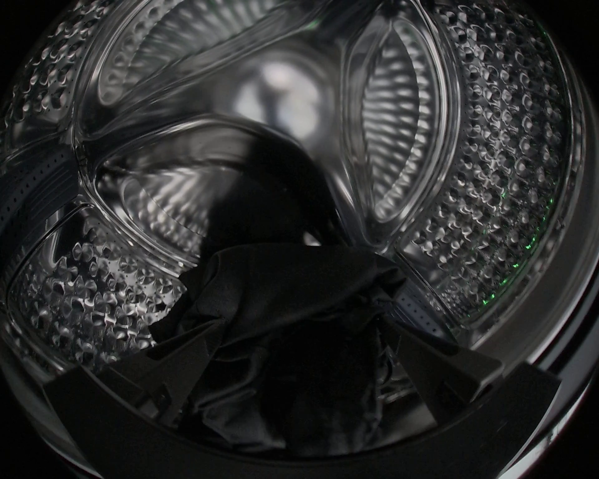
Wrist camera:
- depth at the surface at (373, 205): 0.213m
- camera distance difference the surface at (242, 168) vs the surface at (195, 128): 0.038m
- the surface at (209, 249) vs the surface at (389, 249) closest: the surface at (209, 249)
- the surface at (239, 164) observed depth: 0.143m
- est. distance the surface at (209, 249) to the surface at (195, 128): 0.151m
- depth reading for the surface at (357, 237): 0.226m
